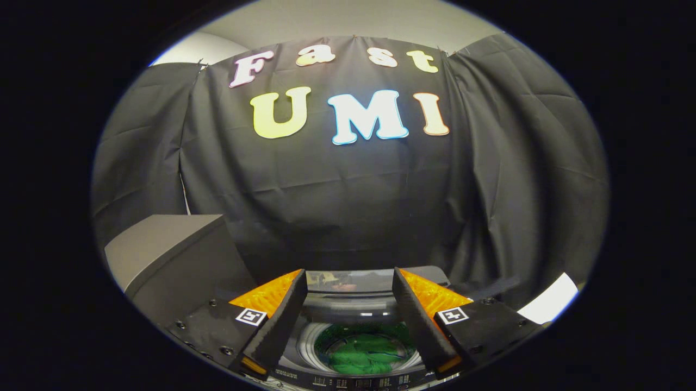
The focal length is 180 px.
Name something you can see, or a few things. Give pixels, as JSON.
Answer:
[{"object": "raised lid", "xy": [348, 282]}, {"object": "green clothes", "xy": [365, 355]}, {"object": "washing machine", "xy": [348, 320]}]

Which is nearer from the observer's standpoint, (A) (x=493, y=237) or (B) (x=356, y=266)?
(A) (x=493, y=237)

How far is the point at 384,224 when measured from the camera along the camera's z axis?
875 mm

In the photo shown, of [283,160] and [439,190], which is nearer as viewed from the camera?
[283,160]

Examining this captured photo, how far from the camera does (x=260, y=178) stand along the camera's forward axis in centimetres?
78.9

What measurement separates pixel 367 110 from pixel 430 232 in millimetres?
812

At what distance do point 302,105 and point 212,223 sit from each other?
0.786 m

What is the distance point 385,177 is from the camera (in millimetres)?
827

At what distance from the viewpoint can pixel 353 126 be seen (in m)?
0.769

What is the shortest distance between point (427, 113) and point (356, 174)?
55.5 centimetres

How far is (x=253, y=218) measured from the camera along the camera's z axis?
830 millimetres

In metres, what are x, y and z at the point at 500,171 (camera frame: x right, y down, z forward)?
(0.704, -0.171, 0.619)

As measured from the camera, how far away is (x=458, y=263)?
0.929 metres

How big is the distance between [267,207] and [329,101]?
676mm

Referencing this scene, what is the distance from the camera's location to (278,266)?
0.894 metres

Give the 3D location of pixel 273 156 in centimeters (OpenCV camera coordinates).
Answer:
(-38.2, -26.1, 77.7)

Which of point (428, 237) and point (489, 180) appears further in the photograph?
point (428, 237)

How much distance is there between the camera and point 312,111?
2.470ft
